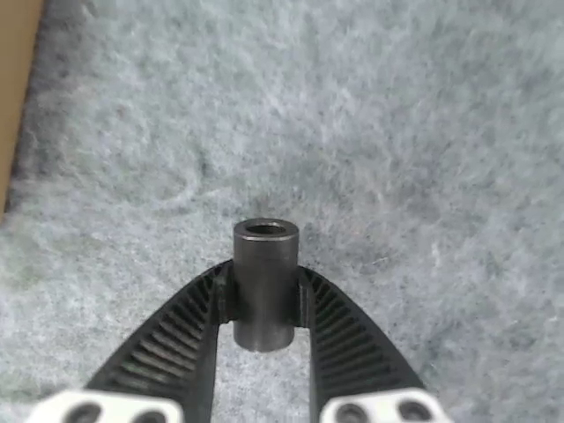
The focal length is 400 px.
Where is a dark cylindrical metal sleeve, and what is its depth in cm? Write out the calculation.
Location: (265, 250)
Edges: (267, 218), (267, 352)
Size in the image = 352 - 218 = 134 px
Real size ≈ 3.9 cm
Distance from the camera = focal length × real size / size in the image = 400 × 3.9 / 134 = 11.6 cm
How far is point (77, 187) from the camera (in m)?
0.127
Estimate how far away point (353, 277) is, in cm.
13.5
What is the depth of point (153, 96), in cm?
12.2
